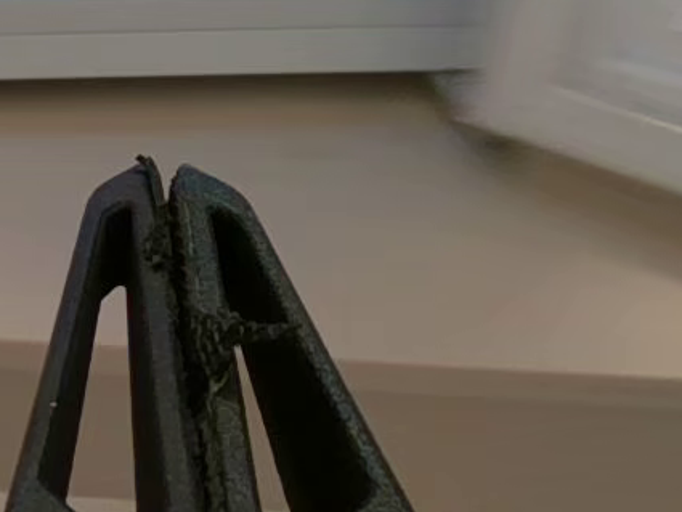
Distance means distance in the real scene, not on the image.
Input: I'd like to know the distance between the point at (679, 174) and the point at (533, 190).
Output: The segment joining the point at (679, 174) and the point at (533, 190) has a length of 5.1 cm.
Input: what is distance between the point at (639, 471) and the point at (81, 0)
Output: In the real scene, the point at (639, 471) and the point at (81, 0) are separated by 26.3 cm, point to point.
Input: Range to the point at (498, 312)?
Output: The camera is separated from the point at (498, 312) by 37.2 cm.
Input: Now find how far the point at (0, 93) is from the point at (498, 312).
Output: The point at (0, 93) lies at a distance from the point at (498, 312) of about 21.5 cm.
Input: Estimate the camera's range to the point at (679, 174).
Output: The point at (679, 174) appears at a camera distance of 39.4 cm.
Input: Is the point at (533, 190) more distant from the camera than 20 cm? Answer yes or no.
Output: Yes.
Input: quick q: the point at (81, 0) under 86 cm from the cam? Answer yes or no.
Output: Yes.
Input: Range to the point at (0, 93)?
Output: The picture puts the point at (0, 93) at a depth of 42.0 cm.
